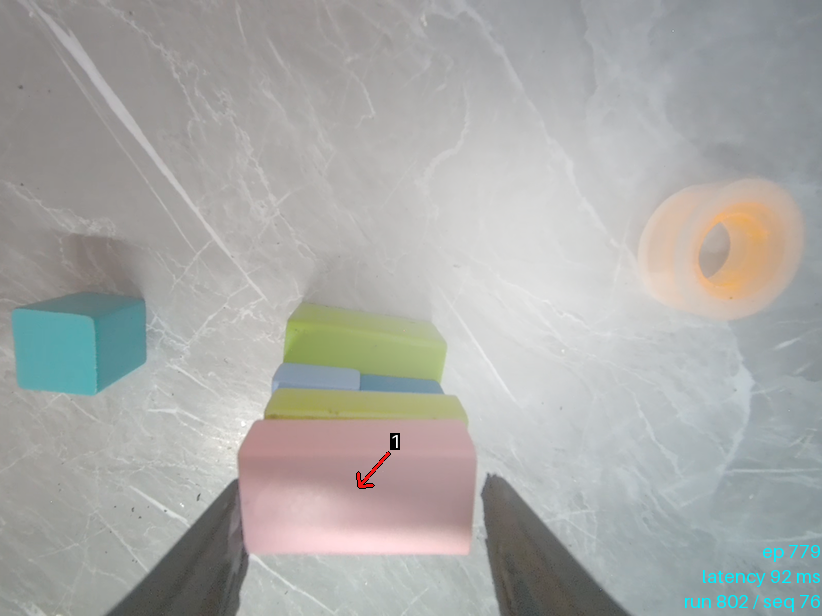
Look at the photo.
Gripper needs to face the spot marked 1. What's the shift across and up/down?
left 1 millimeter, up 9 millimeters
